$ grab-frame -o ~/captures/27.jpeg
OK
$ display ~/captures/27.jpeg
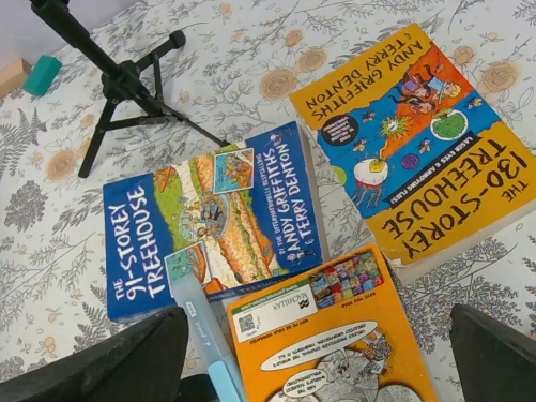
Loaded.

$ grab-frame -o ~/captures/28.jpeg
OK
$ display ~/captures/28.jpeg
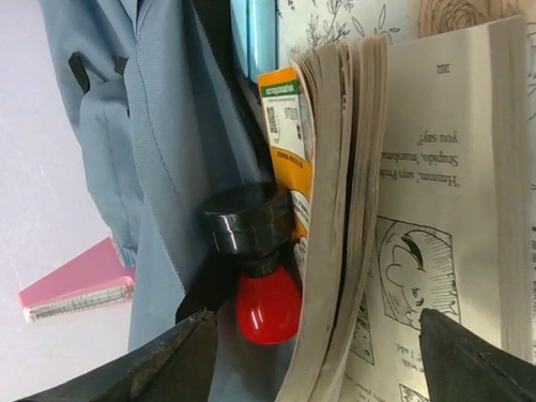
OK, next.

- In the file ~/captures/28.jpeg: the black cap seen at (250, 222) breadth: 1.5 inches
